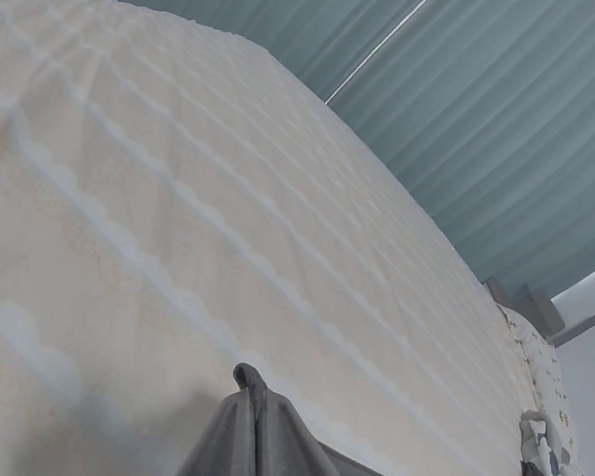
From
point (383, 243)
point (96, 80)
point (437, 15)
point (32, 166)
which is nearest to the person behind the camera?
point (32, 166)

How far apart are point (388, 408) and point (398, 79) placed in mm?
1365

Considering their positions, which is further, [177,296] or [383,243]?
[383,243]

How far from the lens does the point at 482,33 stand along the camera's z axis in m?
1.029

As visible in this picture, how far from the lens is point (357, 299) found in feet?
1.022

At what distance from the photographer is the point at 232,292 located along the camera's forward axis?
19.4 cm

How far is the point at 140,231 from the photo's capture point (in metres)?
0.167

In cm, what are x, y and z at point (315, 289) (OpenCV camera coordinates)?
(1.7, 4.7, 26.7)

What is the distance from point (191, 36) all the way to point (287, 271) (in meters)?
0.557

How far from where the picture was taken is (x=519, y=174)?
125.6 cm

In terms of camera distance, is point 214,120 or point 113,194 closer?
point 113,194

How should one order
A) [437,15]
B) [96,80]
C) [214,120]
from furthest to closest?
[437,15], [214,120], [96,80]

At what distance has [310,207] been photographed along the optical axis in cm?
36.4

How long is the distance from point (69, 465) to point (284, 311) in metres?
0.170

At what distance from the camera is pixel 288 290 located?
0.239m

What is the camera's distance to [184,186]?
22.3 centimetres

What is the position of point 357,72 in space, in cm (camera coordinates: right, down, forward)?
(29.2, -76.1, 124.4)

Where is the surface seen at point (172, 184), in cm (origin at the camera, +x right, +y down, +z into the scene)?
(-9.8, -4.3, 21.4)

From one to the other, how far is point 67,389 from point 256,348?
0.376 ft

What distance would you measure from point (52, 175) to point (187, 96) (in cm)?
23.1

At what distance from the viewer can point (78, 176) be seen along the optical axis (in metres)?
0.153

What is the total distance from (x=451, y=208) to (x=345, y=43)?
945 millimetres

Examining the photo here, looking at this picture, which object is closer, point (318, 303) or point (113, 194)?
point (113, 194)
